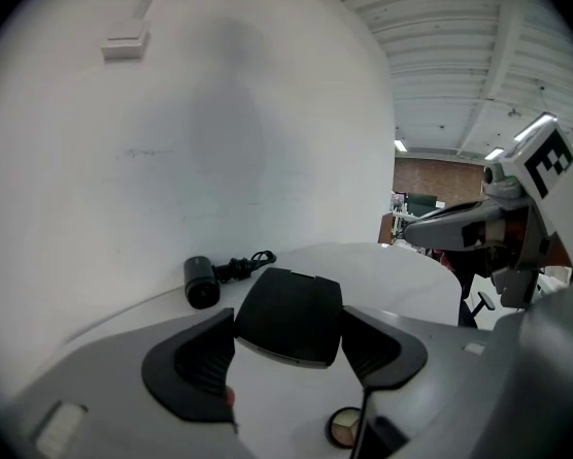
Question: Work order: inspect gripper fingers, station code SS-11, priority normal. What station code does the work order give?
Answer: SS-11

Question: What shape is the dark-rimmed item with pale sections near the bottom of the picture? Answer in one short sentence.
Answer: It is round.

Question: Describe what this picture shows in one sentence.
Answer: A black two-fingered gripper holds a dark, boxy object above a white surface, with a black cylinder and coiled cable by a white wall and a high-ceilinged room in the background.

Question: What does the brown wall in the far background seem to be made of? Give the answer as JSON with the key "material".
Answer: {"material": "brick"}

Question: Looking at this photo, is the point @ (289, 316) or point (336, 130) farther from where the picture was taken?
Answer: point (336, 130)

